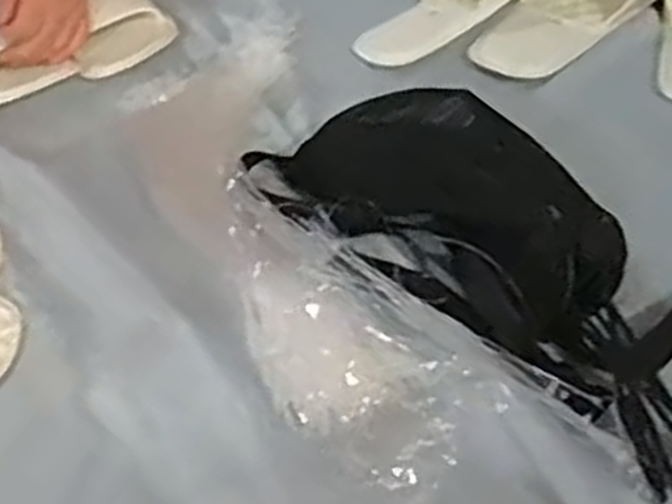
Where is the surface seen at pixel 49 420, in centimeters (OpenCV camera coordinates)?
(-18.7, 11.0, 63.7)

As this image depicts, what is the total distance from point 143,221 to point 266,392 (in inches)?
7.75

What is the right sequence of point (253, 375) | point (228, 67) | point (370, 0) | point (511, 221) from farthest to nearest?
point (370, 0)
point (228, 67)
point (511, 221)
point (253, 375)

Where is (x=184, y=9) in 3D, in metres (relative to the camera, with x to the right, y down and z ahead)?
(-0.155, -0.248, 0.991)

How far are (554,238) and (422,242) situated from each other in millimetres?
94

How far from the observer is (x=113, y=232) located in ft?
2.485

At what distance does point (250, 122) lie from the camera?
844mm

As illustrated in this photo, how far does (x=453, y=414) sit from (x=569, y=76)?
409 mm

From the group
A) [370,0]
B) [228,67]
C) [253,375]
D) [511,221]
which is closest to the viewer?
[253,375]

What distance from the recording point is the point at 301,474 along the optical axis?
600 mm

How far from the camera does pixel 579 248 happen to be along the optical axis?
0.708 meters

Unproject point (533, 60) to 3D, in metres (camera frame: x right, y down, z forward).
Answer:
(0.184, -0.179, 0.929)

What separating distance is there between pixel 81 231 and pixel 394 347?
28.1cm

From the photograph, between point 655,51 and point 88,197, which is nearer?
point 88,197

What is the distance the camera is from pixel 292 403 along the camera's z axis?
2.058 ft

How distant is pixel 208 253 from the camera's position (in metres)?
0.726

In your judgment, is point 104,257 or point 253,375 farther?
point 104,257

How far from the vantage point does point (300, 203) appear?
2.483 feet

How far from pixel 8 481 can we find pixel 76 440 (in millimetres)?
48

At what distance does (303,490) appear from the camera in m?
0.595

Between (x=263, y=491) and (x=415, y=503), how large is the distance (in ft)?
0.295

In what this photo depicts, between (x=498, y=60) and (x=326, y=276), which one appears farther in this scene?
(x=498, y=60)

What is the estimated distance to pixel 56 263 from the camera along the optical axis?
0.742 metres
